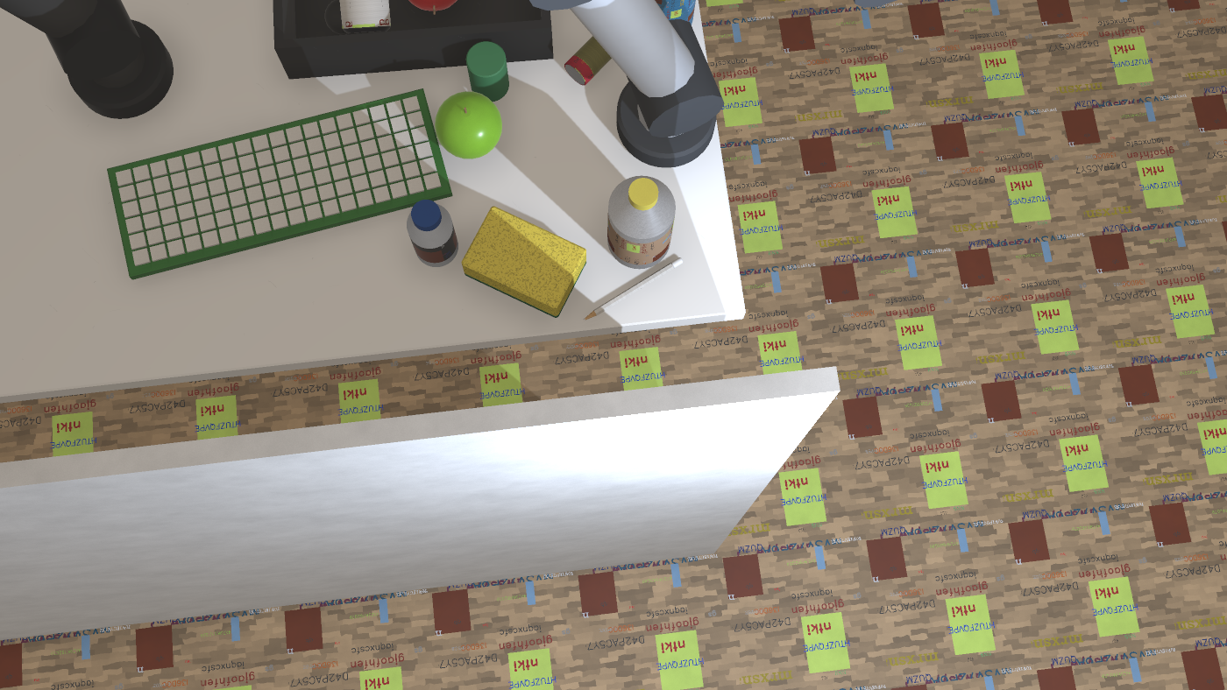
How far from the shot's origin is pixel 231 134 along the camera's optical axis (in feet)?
5.08

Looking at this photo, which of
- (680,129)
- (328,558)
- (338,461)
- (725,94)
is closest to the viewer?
(338,461)

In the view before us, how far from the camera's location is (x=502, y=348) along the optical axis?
7.641 feet

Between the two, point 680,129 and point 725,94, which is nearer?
point 680,129

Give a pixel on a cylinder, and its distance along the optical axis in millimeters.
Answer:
[488, 70], 1501 millimeters

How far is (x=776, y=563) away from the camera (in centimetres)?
224.4

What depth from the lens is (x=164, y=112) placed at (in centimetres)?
155.3

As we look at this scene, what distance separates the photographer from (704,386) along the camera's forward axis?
1100 mm

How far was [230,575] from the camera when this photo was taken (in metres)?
1.76

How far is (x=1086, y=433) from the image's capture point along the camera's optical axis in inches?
90.81

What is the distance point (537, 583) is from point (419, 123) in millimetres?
943

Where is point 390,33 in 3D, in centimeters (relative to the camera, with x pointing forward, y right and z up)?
(150.0, -24.2, 33.8)

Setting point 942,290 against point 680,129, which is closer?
point 680,129

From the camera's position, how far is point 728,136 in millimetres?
2434

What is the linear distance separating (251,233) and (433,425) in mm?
516

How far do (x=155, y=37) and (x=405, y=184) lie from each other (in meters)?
0.33

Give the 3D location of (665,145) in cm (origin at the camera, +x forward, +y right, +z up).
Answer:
(151.4, 5.7, 21.8)

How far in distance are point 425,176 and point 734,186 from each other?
38.83 inches
